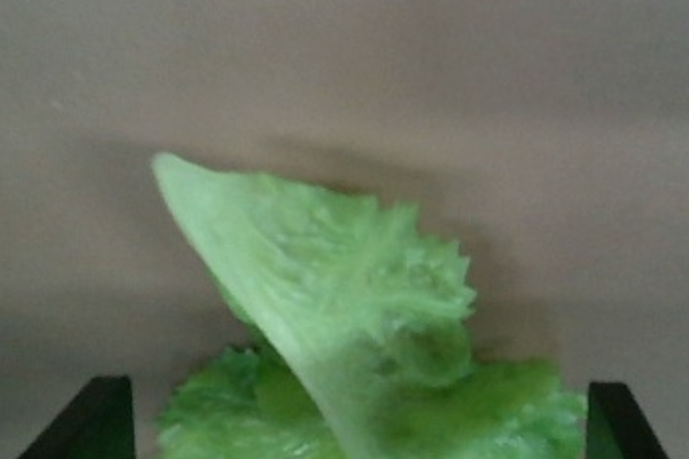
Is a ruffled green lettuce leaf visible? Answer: yes
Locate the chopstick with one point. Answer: not in the image
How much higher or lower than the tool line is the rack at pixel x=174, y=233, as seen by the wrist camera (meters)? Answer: not visible
